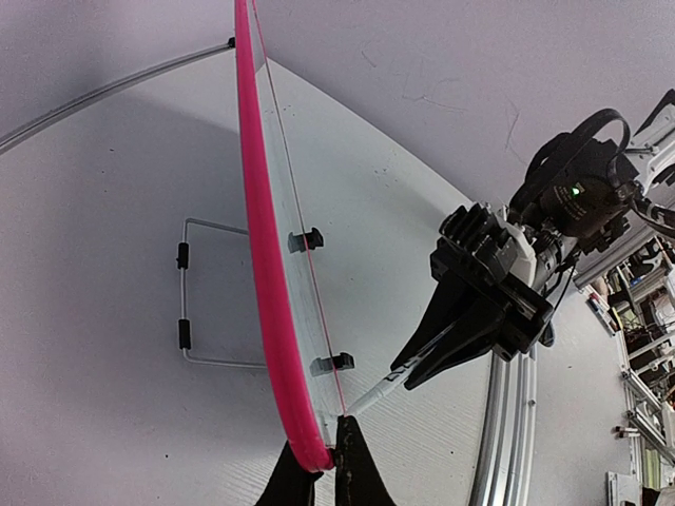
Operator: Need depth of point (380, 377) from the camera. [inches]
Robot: 15.1
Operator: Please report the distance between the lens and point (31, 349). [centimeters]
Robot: 22.7
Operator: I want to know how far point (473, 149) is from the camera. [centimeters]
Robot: 70.9
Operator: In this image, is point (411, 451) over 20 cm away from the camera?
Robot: Yes
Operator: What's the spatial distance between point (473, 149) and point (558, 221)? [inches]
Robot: 21.1
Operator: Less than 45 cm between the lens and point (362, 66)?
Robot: No
